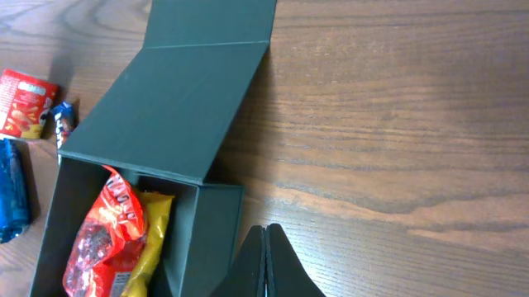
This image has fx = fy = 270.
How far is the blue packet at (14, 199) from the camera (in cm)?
44.5
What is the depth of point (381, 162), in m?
0.24
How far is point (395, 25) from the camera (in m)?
0.26
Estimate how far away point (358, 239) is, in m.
0.24
